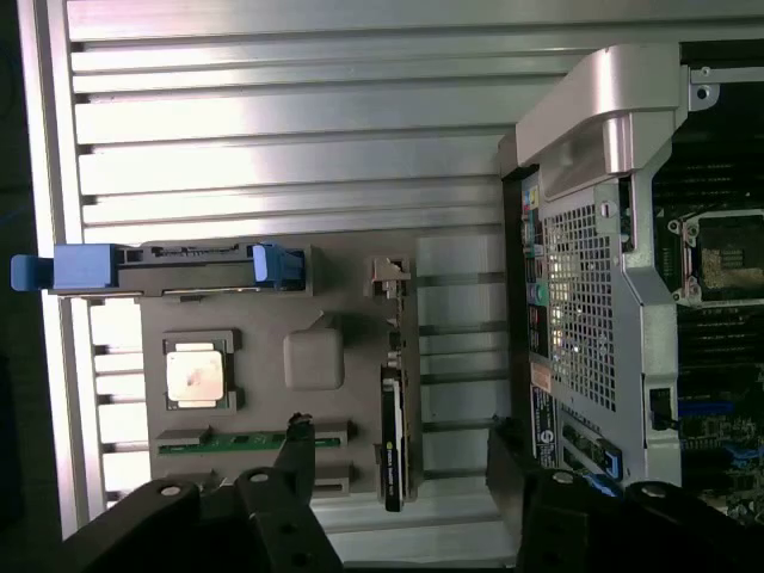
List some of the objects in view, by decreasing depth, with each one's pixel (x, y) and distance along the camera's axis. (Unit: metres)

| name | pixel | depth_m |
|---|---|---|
| gray foam tray | [339, 260] | 0.372 |
| green ram module | [246, 441] | 0.357 |
| cpu processor | [198, 364] | 0.354 |
| gray plastic block | [331, 480] | 0.354 |
| gray plastic block | [339, 430] | 0.353 |
| gray plastic block | [171, 437] | 0.350 |
| silver computer case | [597, 142] | 0.235 |
| gray plastic block | [313, 356] | 0.233 |

